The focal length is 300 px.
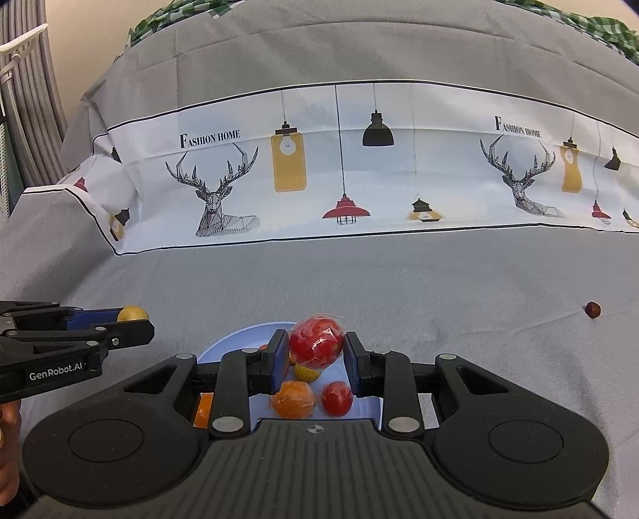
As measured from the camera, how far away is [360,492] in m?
0.039

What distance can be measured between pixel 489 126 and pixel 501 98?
0.227 ft

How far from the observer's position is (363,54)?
1.416 ft

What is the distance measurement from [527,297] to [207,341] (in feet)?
1.373

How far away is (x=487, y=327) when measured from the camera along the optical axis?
1.004 feet

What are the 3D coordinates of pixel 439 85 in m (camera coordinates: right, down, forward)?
(0.225, -0.333, 0.437)

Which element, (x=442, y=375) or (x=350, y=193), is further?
(x=350, y=193)

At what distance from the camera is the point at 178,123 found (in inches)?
19.97

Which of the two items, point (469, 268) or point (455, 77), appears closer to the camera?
point (469, 268)

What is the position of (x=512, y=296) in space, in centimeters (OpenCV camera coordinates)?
(25.9, 3.8, 33.3)

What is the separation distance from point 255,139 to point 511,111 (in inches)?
20.10

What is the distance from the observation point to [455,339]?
0.302 meters

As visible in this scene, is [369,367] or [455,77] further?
[455,77]

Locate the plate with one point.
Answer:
(224,343)

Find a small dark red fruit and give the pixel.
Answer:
(593, 310)

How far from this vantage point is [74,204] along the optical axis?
395 mm

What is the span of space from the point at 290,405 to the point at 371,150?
1.475 ft

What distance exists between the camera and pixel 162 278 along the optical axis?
437mm

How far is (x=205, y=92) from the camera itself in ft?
1.589
